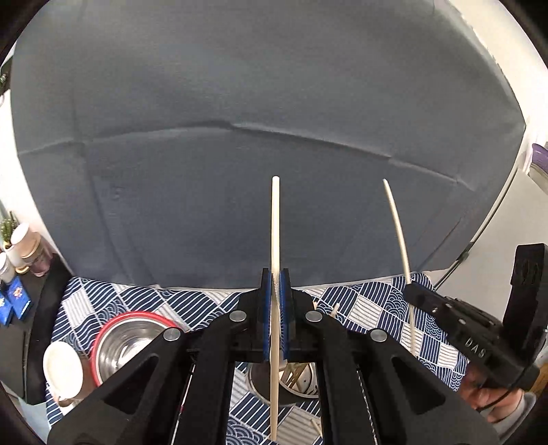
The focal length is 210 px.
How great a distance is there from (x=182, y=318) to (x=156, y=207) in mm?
217

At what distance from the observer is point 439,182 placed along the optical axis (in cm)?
29.3

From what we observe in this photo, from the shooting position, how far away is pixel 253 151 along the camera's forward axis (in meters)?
0.221

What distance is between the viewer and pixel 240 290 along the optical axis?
409mm

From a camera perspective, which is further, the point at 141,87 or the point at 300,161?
the point at 300,161

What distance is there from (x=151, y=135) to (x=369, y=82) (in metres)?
0.246

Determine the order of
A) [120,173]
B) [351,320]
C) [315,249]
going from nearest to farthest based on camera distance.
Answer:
[120,173] < [315,249] < [351,320]

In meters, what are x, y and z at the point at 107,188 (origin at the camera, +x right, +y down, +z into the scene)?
(-0.219, -0.046, 0.213)

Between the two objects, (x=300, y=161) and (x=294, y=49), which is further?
(x=300, y=161)

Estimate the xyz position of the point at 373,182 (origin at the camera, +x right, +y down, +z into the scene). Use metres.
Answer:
(0.144, -0.058, 0.274)

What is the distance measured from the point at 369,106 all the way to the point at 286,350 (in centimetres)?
24.9

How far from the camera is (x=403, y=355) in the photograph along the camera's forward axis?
5.1cm

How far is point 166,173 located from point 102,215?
0.139 m

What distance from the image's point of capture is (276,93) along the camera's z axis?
0.181 meters

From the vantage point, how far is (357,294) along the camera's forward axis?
45.2 cm

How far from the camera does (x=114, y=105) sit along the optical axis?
0.150 meters

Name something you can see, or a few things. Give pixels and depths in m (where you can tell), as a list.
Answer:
- loose chopstick [316, 427]
- side shelf [37, 299]
- grey backdrop [239, 136]: 0.207 m
- black utensil holder [294, 380]
- blue checked tablecloth [376, 308]: 0.429 m
- white-lidded paper cup [63, 371]

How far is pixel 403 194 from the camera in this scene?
0.299 metres
